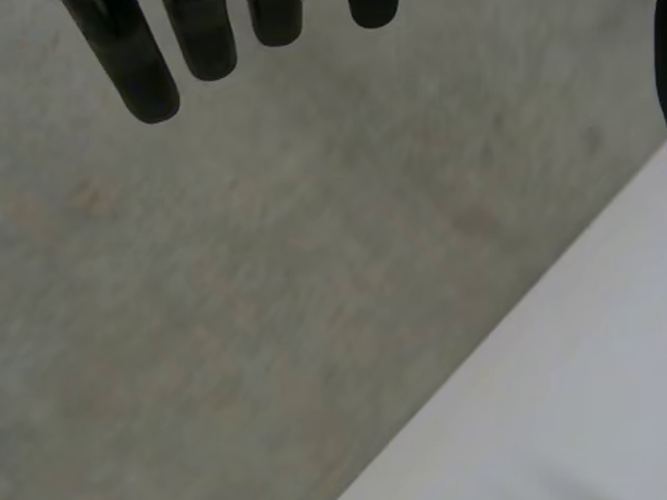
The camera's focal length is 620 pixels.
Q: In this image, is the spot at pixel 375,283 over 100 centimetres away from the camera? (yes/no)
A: no
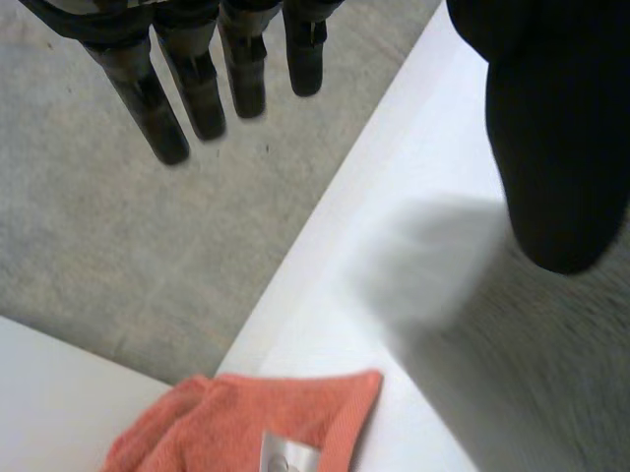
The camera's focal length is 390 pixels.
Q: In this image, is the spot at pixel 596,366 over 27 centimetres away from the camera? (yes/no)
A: no
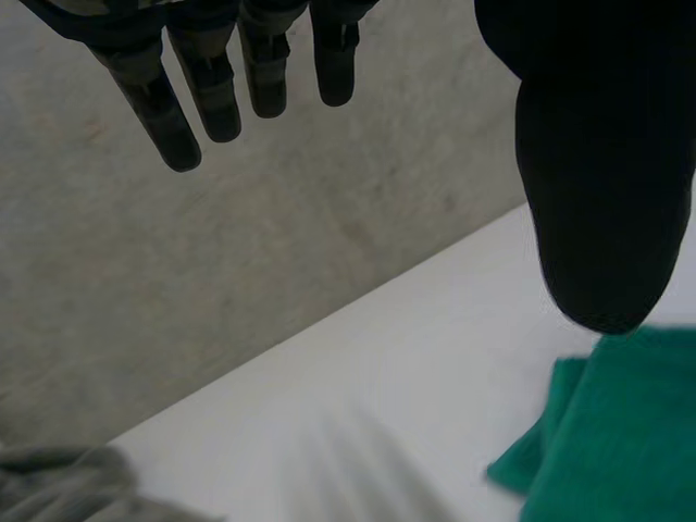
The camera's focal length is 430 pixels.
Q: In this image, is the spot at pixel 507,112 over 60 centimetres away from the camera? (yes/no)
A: yes
